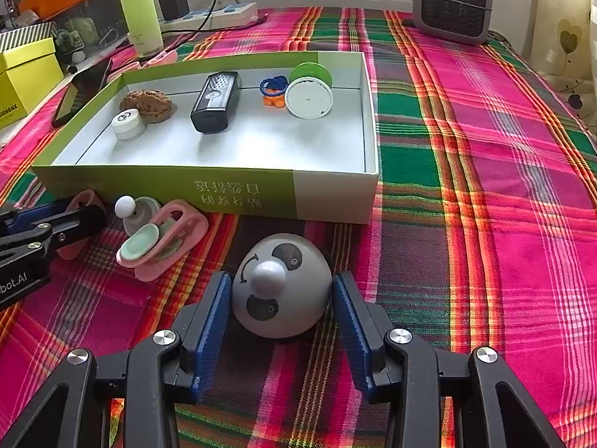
Edge to edge, the panda ball at [281, 287] spans 3.9 centimeters.
The panda ball at [281, 287] is at a depth of 11.1 centimeters.
